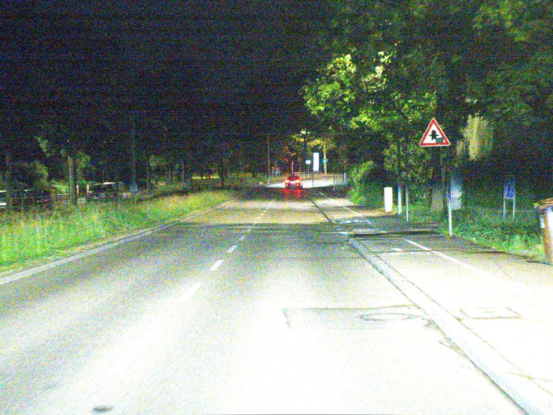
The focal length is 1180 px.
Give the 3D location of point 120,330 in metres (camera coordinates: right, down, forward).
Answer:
(-1.67, 1.31, 12.72)

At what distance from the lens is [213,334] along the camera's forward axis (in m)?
12.4

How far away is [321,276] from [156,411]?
12424mm

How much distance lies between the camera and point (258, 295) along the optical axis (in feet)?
55.7

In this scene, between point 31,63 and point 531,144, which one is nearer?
point 531,144

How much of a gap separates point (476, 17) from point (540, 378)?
1794cm

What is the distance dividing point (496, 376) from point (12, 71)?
5516 centimetres

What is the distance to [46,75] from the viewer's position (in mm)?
62998

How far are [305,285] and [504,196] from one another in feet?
88.4

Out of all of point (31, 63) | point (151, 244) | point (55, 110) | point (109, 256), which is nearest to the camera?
point (109, 256)

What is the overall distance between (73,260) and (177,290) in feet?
21.8

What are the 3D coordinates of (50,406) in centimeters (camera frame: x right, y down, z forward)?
(-159, 139, 835)

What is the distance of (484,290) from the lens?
1603 centimetres

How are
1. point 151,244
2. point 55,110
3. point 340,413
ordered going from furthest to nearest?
point 55,110 > point 151,244 > point 340,413

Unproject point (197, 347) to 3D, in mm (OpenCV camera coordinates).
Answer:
(-760, 1330, 11387)

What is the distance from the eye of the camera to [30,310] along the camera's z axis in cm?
1481

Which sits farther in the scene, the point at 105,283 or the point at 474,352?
the point at 105,283

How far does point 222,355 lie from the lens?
1086cm

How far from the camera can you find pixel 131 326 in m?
13.2

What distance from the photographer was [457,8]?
24278 millimetres

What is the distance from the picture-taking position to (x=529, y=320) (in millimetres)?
12712

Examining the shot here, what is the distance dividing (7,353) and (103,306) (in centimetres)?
427
